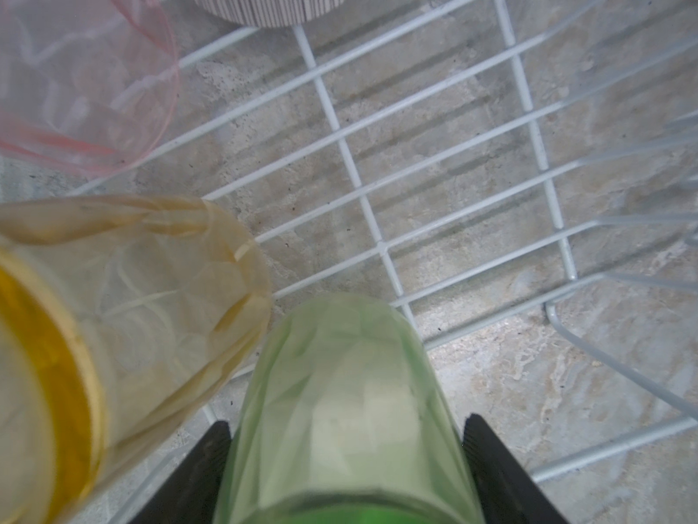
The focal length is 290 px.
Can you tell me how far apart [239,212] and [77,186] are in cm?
8.7

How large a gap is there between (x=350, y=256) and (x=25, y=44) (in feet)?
0.43

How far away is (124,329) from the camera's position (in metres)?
0.06

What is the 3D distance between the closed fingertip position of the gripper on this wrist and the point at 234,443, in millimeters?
31

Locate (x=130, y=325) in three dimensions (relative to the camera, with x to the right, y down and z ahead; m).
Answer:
(-0.047, 0.013, 0.061)

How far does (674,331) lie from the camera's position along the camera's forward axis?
17.2 cm

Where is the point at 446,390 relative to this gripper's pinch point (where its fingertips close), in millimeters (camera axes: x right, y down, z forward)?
(61, 17, 79)

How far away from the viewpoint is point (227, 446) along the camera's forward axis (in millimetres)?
89

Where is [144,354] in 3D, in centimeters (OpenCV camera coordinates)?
(-4.5, 1.9, 6.2)

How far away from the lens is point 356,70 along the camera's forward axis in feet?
0.49

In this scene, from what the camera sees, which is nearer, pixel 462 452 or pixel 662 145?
pixel 462 452

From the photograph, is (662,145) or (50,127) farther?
(662,145)

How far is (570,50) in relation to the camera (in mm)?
153

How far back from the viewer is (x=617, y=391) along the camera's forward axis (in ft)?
0.58

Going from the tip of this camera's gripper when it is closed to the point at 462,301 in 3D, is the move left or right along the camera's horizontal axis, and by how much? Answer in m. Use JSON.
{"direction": "right", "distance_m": 0.067}

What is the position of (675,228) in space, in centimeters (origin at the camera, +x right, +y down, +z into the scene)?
(17.5, -1.7, 16.5)

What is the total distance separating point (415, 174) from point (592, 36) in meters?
0.10

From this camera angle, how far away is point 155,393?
6.4 cm

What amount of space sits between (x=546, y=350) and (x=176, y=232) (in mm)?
194

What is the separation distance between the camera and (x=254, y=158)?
0.15 metres

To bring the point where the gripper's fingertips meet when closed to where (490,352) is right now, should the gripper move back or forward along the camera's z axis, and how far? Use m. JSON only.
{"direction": "forward", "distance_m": 0.077}

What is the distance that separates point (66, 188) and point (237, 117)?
0.325 feet

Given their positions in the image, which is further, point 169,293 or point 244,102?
point 244,102

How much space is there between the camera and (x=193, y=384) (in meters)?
0.08

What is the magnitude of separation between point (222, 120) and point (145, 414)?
0.13 meters
